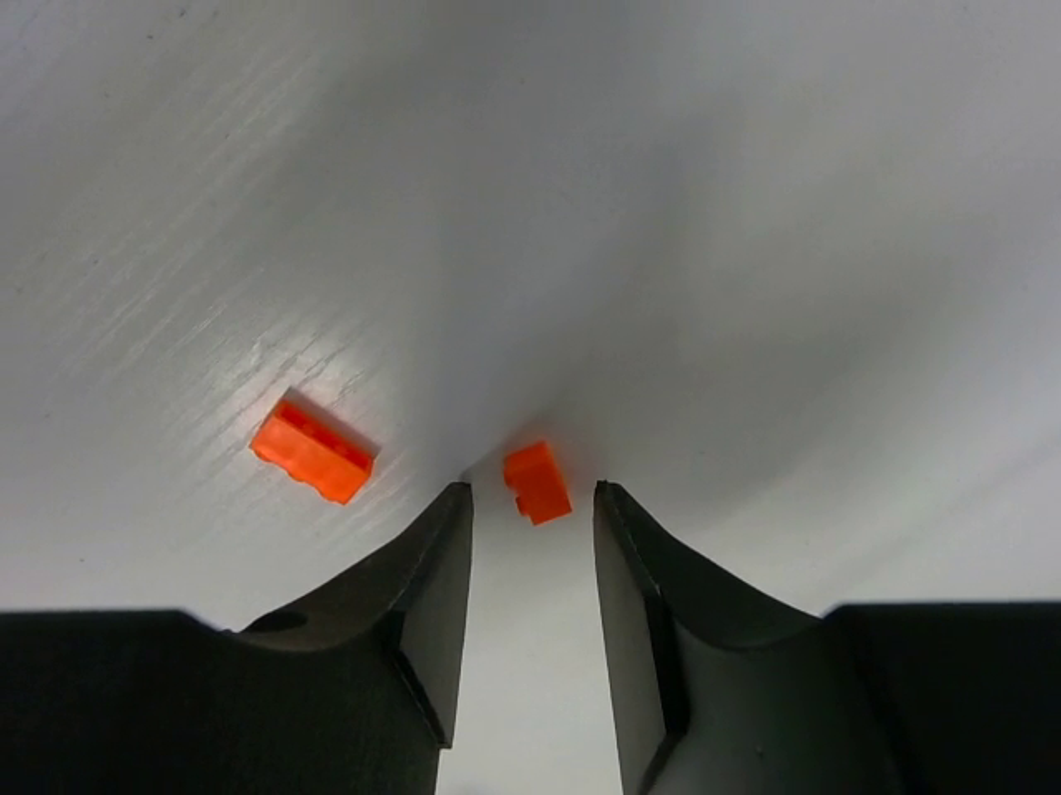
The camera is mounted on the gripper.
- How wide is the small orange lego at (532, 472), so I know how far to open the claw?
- 11 mm
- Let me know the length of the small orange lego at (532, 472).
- 17 mm
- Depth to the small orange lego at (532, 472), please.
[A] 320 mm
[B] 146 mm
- B
